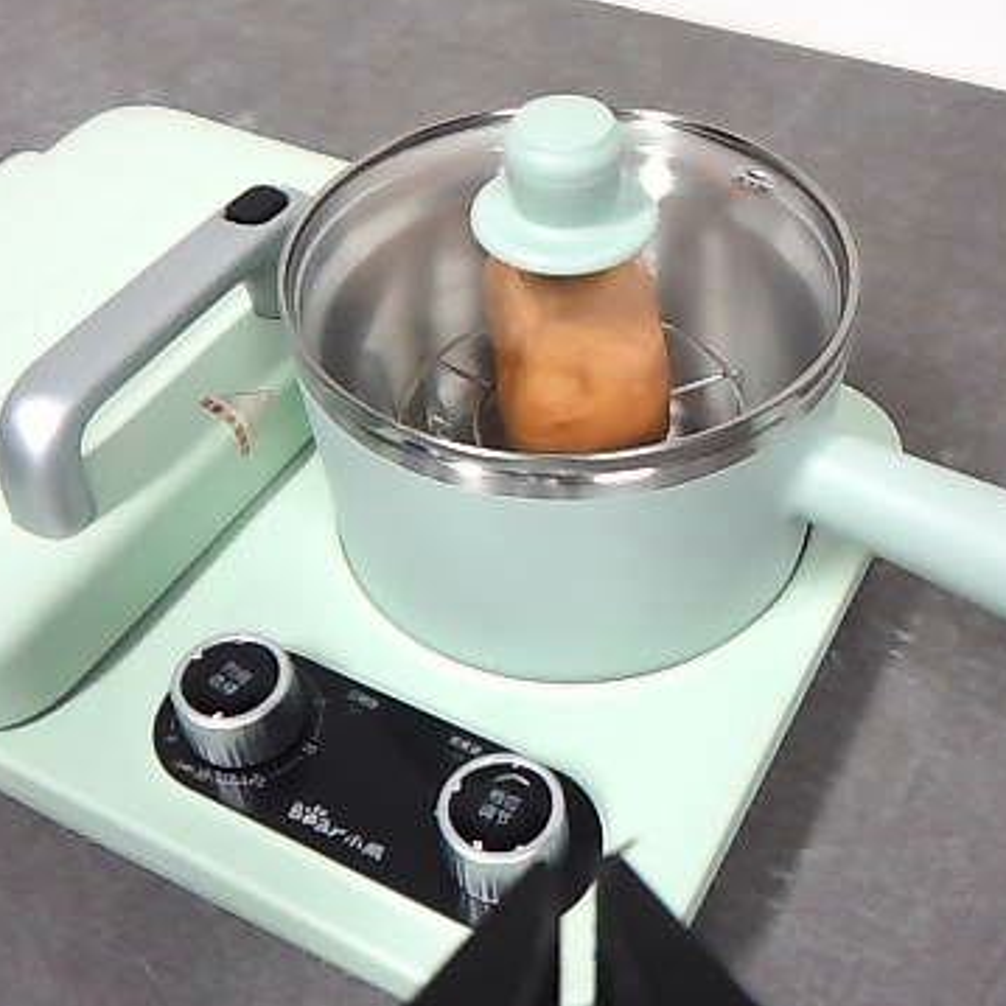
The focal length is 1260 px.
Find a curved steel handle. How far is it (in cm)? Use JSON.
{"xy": [116, 365], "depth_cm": 35.3}
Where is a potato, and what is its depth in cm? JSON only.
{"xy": [578, 365], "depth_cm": 34.0}
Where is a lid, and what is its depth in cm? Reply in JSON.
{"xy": [777, 239], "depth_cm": 36.4}
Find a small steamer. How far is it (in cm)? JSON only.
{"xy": [589, 545], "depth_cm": 31.9}
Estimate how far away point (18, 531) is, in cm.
36.3
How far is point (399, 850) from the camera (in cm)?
32.9
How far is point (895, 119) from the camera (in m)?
0.66
